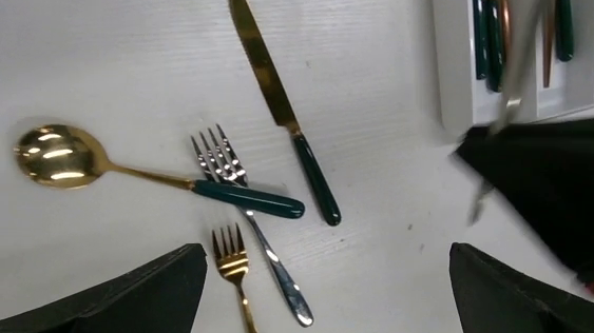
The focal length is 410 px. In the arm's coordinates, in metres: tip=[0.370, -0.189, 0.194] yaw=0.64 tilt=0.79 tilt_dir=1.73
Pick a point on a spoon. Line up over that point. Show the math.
Spoon: pixel (59, 156)
Going straight down, the gripper lands at: (234, 187)
Gap right in the image: about -0.103 m
Gap up in the image: about 0.027 m
Image right, in the arm's axes = (cos(yaw), sin(yaw)) = (cos(0.64), sin(0.64)) = (0.802, 0.597)
Image up, in the arm's axes = (-sin(yaw), cos(yaw)) = (-0.597, 0.802)
Move = gap right * image right + gap up * image up = -0.103 * (0.802, 0.597) + 0.027 * (-0.597, 0.802) = (-0.099, -0.040) m
Target = tip + move = (0.370, -0.189) + (-0.099, -0.040) = (0.271, -0.229) m
Distance to move = sqrt((-0.099)^2 + (-0.040)^2) = 0.107 m
Lined up to begin with (within 0.02 m)? 0.107 >= 0.02, so no
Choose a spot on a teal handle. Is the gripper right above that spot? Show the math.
Teal handle: pixel (270, 203)
Going straight down, the gripper lands at: (234, 187)
Gap right in the image: about 0.024 m
Gap up in the image: about -0.014 m
Image right, in the arm's axes = (cos(yaw), sin(yaw)) = (cos(0.64), sin(0.64)) = (0.802, 0.597)
Image up, in the arm's axes = (-sin(yaw), cos(yaw)) = (-0.597, 0.802)
Move = gap right * image right + gap up * image up = 0.024 * (0.802, 0.597) + (-0.014) * (-0.597, 0.802) = (0.028, 0.003) m
Target = tip + move = (0.370, -0.189) + (0.028, 0.003) = (0.398, -0.186) m
Distance to move = sqrt(0.028^2 + 0.003^2) = 0.028 m
Lined up (within 0.02 m)? 0.028 >= 0.02, so no
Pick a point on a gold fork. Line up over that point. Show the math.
Gold fork: pixel (230, 259)
Going straight down, the gripper lands at: (234, 187)
Gap right in the image: about -0.004 m
Gap up in the image: about -0.058 m
Image right, in the arm's axes = (cos(yaw), sin(yaw)) = (cos(0.64), sin(0.64)) = (0.802, 0.597)
Image up, in the arm's axes = (-sin(yaw), cos(yaw)) = (-0.597, 0.802)
Move = gap right * image right + gap up * image up = -0.004 * (0.802, 0.597) + (-0.058) * (-0.597, 0.802) = (0.031, -0.049) m
Target = tip + move = (0.370, -0.189) + (0.031, -0.049) = (0.401, -0.238) m
Distance to move = sqrt(0.031^2 + (-0.049)^2) = 0.058 m
Lined up to begin with (within 0.02 m)? 0.058 >= 0.02, so no
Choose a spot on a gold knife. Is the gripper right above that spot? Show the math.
Gold knife: pixel (268, 79)
Going straight down, the gripper lands at: (234, 187)
Gap right in the image: about 0.029 m
Gap up in the image: about 0.076 m
Image right, in the arm's axes = (cos(yaw), sin(yaw)) = (cos(0.64), sin(0.64)) = (0.802, 0.597)
Image up, in the arm's axes = (-sin(yaw), cos(yaw)) = (-0.597, 0.802)
Move = gap right * image right + gap up * image up = 0.029 * (0.802, 0.597) + 0.076 * (-0.597, 0.802) = (-0.022, 0.078) m
Target = tip + move = (0.370, -0.189) + (-0.022, 0.078) = (0.348, -0.111) m
Distance to move = sqrt((-0.022)^2 + 0.078^2) = 0.081 m
Lined up (within 0.02 m)? 0.081 >= 0.02, so no
